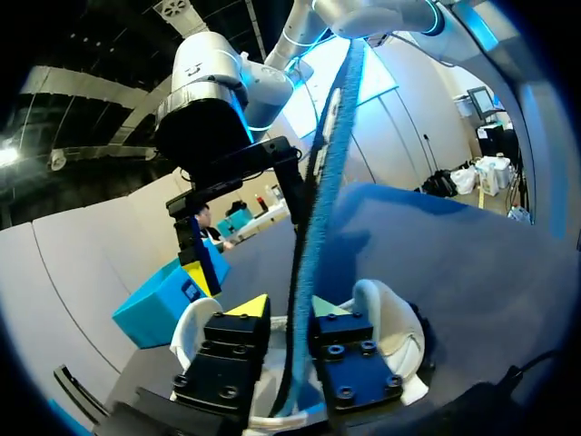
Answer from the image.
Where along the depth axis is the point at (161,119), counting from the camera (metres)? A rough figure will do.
0.1 meters
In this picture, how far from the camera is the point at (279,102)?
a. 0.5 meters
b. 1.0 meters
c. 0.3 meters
c.
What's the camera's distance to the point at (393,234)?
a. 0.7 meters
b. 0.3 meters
b.
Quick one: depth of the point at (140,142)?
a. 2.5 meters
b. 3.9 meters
b.
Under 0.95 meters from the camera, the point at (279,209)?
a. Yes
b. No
b.
